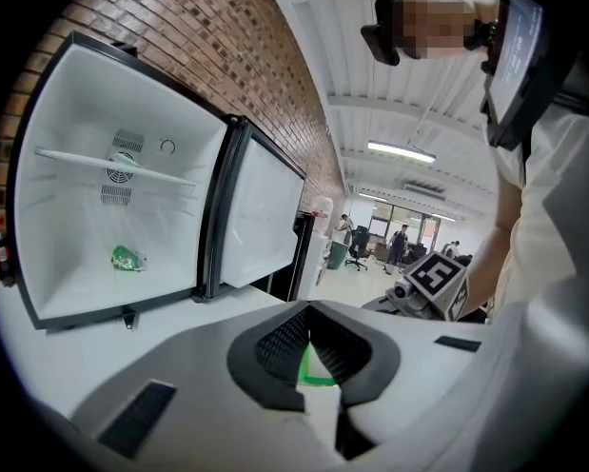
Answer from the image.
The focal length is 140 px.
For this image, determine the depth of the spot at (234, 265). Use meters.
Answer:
0.348 m.
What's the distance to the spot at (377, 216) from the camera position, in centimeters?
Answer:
368.7 cm.
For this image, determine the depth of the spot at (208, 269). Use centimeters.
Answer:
31.6 cm.
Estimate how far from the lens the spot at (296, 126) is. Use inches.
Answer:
43.9 in.
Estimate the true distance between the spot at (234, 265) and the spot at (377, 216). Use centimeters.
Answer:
421.9 cm.
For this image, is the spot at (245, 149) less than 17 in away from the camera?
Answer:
Yes.
